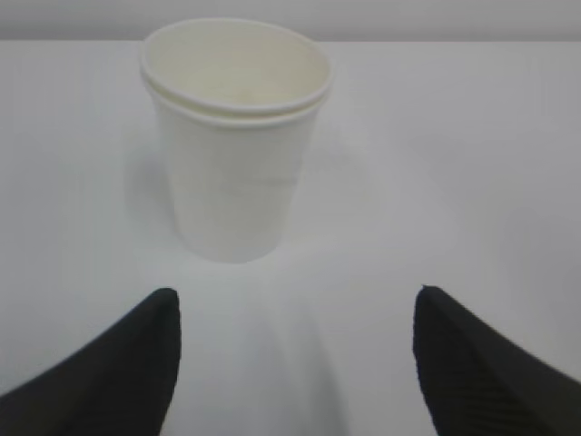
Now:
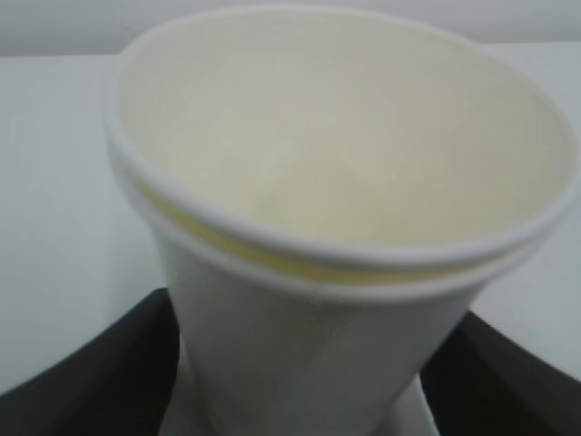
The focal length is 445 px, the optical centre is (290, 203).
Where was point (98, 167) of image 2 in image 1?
[112, 117]
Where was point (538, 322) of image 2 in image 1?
[379, 208]
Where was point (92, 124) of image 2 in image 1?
[105, 90]
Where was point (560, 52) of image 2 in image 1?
[460, 49]
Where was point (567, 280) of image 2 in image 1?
[405, 189]
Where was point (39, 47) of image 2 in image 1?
[59, 35]
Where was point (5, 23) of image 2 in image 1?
[35, 16]
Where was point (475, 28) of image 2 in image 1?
[398, 29]
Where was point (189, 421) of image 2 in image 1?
[172, 241]
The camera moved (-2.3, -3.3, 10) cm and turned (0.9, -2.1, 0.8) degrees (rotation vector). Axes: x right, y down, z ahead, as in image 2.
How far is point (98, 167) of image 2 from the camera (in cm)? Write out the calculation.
Same point in image 1: (112, 117)
Lens distortion: small
Without the rotation = (112, 117) rotated by (-0.9, 2.1, -0.8) degrees = (130, 128)
Shift in y = 128 - 167 = -39 px
Pixels from centre = 128 - 203 = -75 px
Depth = (focal length * move down - pixels from centre * move ahead) / shift = (445 * (-3.3) - (-75) * 10) / (-39) = (-1468.5 - (-750)) / (-39) = -718.5 / (-39) = 18.4 cm
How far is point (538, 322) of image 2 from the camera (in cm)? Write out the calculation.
Same point in image 1: (379, 208)
Lens distortion: small
Without the rotation = (379, 208) rotated by (-0.9, 2.1, -0.8) degrees = (396, 214)
Shift in x = 396 - 538 = -142 px
Pixels from centre = 396 - 290 = 106 px
Depth = (focal length * move right - pixels from centre * move ahead) / shift = (445 * (-2.3) - 106 * 10) / (-142) = (-1023.5 - 1060) / (-142) = -2083.5 / (-142) = 14.7 cm
